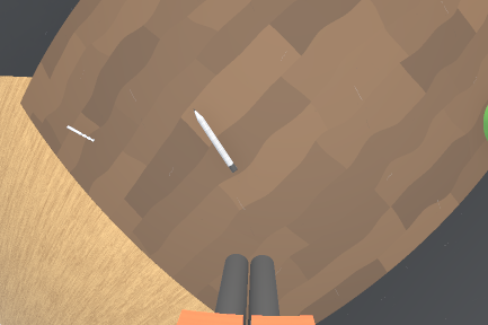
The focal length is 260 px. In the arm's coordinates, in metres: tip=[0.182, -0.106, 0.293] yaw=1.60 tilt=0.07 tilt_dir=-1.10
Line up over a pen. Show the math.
Pen: pixel (215, 142)
Going straight down, the gripper lands at: (264, 164)
Offset right in the picture ≈ -0.073 m
Offset up in the picture ≈ 0.031 m
Picture right, in the arm's axes = (cos(yaw), sin(yaw)) = (cos(1.60), sin(1.60)) = (-0.029, 1.000)
Picture up, in the arm's axes = (-sin(yaw), cos(yaw)) = (-1.000, -0.029)
Move = offset right × picture right + offset up × picture up = -0.073 × (-0.029, 1.000) + 0.031 × (-1.000, -0.029) = (-0.029, -0.074) m
Target = tip + move = (0.182, -0.106) + (-0.029, -0.074) = (0.153, -0.180) m
Distance to move = √((-0.029)² + (-0.074)²) = 0.079 m
Lined up before moving (within 0.02 m)? 0.079 ≥ 0.02, so no
